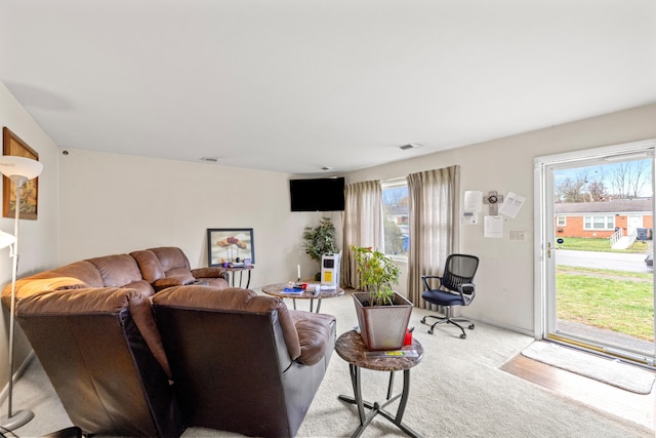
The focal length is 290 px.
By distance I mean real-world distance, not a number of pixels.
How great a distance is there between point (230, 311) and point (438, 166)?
385 centimetres

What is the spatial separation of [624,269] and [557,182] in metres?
1.07

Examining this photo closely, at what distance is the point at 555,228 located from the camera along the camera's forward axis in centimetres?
334

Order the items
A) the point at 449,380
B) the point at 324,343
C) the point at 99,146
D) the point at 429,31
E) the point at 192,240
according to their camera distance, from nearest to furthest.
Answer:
the point at 429,31 < the point at 324,343 < the point at 449,380 < the point at 99,146 < the point at 192,240

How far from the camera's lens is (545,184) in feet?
11.0

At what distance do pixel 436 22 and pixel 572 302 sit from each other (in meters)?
3.47

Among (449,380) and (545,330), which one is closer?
(449,380)

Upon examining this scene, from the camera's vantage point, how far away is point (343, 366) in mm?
2688

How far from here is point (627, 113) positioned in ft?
9.01

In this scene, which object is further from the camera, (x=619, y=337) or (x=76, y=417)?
(x=619, y=337)

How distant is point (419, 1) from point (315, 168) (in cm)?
426

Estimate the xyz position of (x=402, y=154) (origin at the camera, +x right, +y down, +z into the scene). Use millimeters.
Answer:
(1133, -985, 4492)

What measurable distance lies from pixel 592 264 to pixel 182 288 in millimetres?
3948

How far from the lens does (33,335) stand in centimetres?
154

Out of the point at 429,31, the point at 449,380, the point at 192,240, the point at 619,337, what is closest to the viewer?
the point at 429,31

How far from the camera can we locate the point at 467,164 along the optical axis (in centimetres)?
402

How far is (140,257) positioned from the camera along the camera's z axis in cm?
399

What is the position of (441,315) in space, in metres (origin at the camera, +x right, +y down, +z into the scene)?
(1.60, 1.36, 4.17)

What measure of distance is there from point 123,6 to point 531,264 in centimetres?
416

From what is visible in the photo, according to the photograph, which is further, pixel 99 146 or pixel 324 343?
pixel 99 146

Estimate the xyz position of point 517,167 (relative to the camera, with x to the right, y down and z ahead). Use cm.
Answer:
(226, -61, 352)

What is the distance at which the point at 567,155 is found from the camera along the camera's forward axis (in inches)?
122

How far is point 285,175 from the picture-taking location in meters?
6.11
